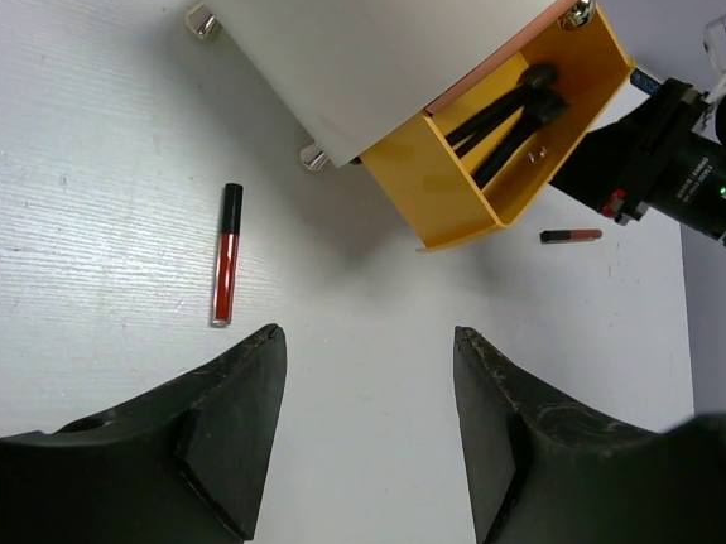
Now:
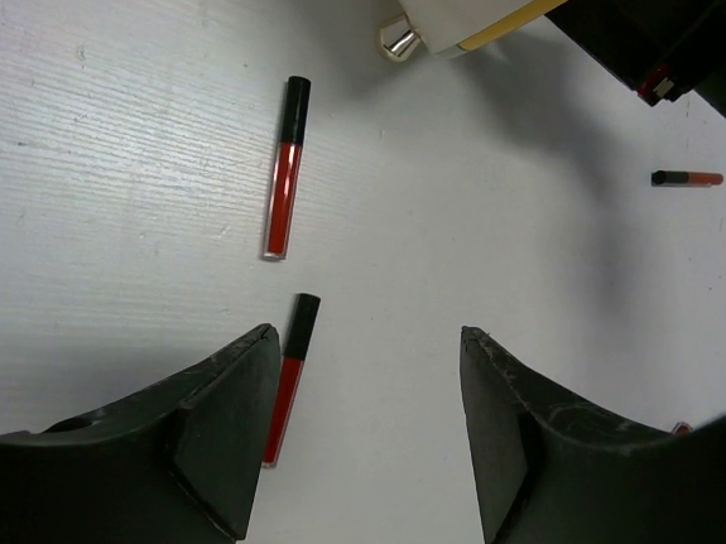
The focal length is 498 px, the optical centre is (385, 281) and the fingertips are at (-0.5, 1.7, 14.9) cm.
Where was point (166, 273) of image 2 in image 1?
[132, 342]
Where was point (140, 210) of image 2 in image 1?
[110, 293]
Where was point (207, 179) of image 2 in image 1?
[164, 266]
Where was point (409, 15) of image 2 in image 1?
[316, 141]
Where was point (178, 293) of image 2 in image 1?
[143, 358]
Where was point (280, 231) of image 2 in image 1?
[225, 301]
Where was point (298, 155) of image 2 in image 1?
[236, 242]
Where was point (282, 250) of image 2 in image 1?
[227, 317]
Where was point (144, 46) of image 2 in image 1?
[112, 170]
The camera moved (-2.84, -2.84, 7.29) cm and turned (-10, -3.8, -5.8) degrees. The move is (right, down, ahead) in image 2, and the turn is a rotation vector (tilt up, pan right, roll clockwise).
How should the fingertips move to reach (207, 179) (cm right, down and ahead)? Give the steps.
Match in image 1: (164, 266)
Lens distortion: small
Corrected for the turn = (164, 266) rotated by (10, 3.8, 5.8) degrees = (205, 159)
Parallax in y = 159 - 179 = -20 px
Pixels from centre = 159 - 281 = -122 px
Depth = (focal length * move down - pixels from centre * move ahead) / parallax = (498 * (-2.84) - (-122) * 7.29) / (-20) = (-1414.32 - (-889.38)) / (-20) = -524.94 / (-20) = 26.2 cm
Right of the camera = (x - centre x) * depth / focal length = (207 - 385) * 26.2 / 498 = -9.4 cm
Down from the camera = (y - centre y) * depth / focal length = (179 - 281) * 26.2 / 498 = -5.4 cm
Offset = (right, down, depth) - fingertips = (-9.4, -5.4, 26.2) - (-0.5, 1.7, 14.9) = (-8.9, -7.1, 11.3) cm
Between the fingers? no
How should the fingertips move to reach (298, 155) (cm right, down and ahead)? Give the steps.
Match in image 1: (236, 242)
Lens distortion: small
Corrected for the turn = (236, 242) rotated by (10, 3.8, 5.8) degrees = (276, 140)
Parallax in x = 276 - 298 = -22 px
Pixels from centre = 276 - 385 = -109 px
Depth = (focal length * move right - pixels from centre * move ahead) / parallax = (498 * (-2.84) - (-109) * 7.29) / (-22) = (-1414.32 - (-794.61)) / (-22) = -619.71 / (-22) = 28.2 cm
Right of the camera = (x - centre x) * depth / focal length = (298 - 385) * 28.2 / 498 = -4.9 cm
Down from the camera = (y - centre y) * depth / focal length = (155 - 281) * 28.2 / 498 = -7.1 cm
Offset = (right, down, depth) - fingertips = (-4.9, -7.1, 28.2) - (-0.5, 1.7, 14.9) = (-4.4, -8.8, 13.3) cm
Between the fingers? no
